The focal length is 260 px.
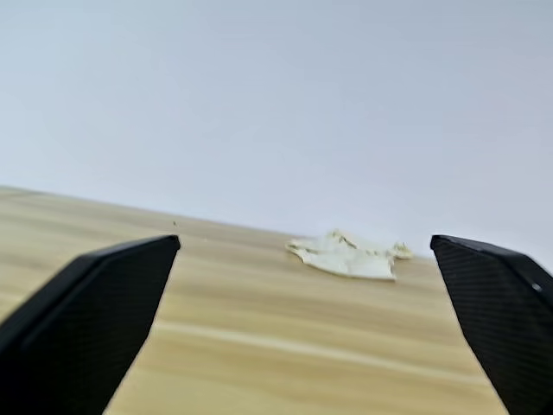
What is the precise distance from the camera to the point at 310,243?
582mm

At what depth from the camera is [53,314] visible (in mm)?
45

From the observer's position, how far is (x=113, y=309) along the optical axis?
0.060 m

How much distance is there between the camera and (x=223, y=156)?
61.2 centimetres

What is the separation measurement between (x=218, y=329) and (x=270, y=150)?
43.2 centimetres

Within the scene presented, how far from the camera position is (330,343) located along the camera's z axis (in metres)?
0.275

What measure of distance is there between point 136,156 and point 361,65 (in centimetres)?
54.7

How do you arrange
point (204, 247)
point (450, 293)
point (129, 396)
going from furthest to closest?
1. point (204, 247)
2. point (129, 396)
3. point (450, 293)

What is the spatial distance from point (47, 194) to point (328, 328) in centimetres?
72.4

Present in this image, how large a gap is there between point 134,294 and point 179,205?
2.041ft

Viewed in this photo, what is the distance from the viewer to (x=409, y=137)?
1.906 feet

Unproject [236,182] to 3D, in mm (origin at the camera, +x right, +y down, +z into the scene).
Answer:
(-112, -94, 628)

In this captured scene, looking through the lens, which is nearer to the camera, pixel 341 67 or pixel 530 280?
pixel 530 280

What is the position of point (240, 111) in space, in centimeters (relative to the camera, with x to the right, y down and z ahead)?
(-9.5, -24.8, 59.0)

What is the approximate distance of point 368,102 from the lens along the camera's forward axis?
57.2cm

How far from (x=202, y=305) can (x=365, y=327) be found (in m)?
0.195

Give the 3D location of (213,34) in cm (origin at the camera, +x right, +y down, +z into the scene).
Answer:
(-14.6, -39.7, 55.5)

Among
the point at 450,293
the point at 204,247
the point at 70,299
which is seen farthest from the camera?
the point at 204,247

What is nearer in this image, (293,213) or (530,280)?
(530,280)

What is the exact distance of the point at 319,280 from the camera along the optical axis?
1.405 ft

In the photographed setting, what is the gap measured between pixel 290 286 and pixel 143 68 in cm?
56.5

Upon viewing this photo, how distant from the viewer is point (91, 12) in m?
0.542

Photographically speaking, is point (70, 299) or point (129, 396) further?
point (129, 396)
